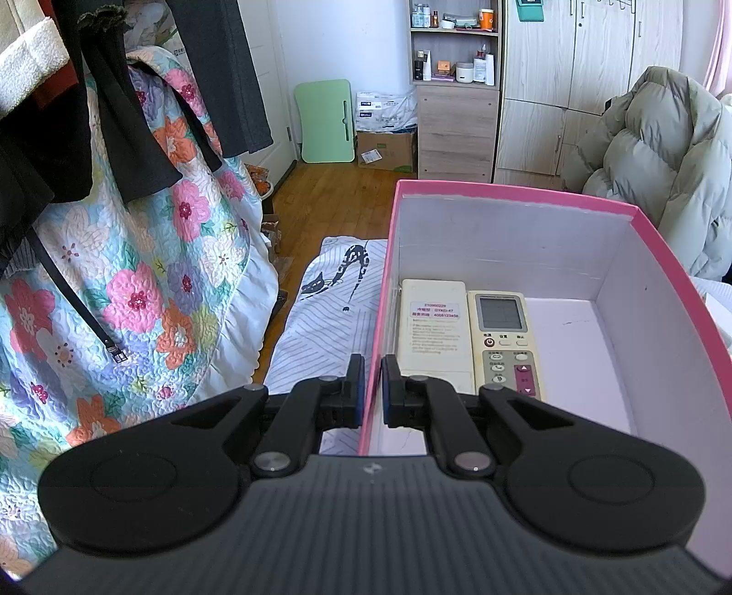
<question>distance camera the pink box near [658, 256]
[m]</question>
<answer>It's about 0.181m away.</answer>
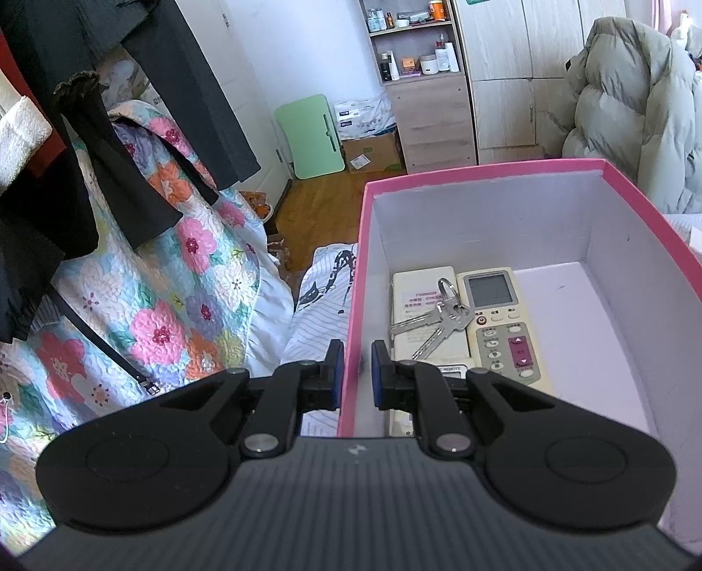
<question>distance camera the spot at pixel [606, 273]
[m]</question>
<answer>It's about 0.217m away.</answer>
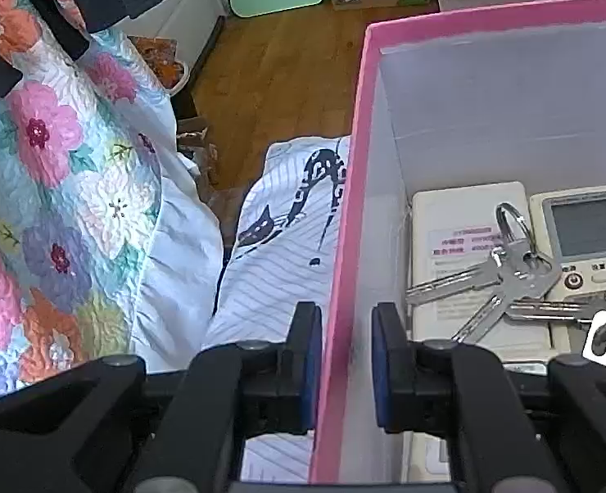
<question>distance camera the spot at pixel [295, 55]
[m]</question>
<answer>It's about 2.048m away.</answer>
